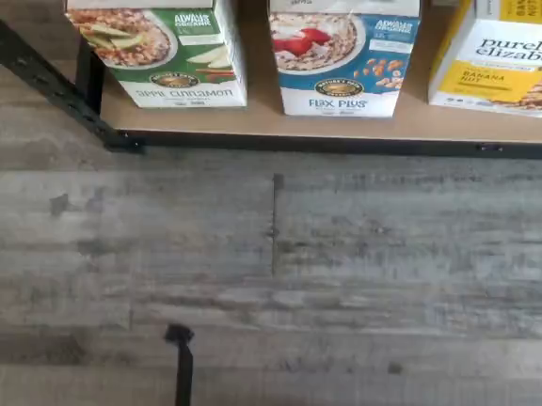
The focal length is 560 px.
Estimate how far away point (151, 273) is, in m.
0.72
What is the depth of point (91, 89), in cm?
64.1
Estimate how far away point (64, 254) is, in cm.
73.4
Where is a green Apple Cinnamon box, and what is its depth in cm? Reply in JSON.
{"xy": [174, 56], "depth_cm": 53.6}
